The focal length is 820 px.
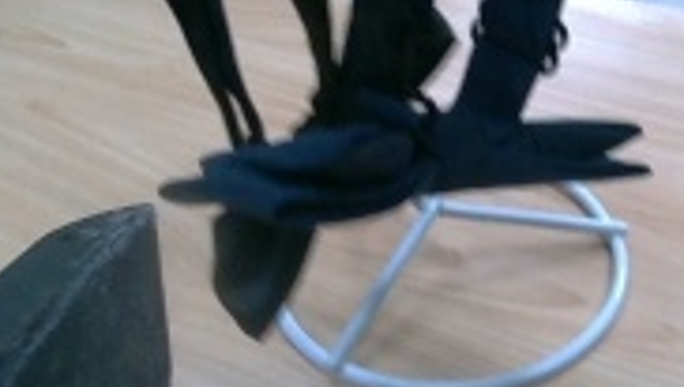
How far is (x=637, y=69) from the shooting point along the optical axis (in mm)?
405

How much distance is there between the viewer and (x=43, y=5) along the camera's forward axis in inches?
21.35

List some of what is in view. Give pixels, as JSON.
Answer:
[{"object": "bow ties", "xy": [392, 152]}]

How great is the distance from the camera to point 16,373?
0.224 feet

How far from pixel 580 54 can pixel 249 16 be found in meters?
0.20

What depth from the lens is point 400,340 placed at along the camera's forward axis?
0.28m

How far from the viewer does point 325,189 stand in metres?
0.16

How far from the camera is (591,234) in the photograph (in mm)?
311

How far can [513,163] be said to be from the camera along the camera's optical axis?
7.21 inches

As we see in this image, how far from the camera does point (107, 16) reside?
1.702ft

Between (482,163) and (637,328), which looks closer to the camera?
(482,163)

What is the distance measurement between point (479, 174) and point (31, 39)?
0.40 metres

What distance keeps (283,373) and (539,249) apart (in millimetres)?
107

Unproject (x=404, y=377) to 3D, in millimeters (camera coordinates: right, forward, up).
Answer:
(21, 264, -60)

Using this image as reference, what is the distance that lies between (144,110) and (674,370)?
0.932 ft

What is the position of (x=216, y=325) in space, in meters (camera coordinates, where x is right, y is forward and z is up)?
(-0.044, 0.300, -0.047)

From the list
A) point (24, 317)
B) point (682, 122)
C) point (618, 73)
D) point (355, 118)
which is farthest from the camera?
point (618, 73)
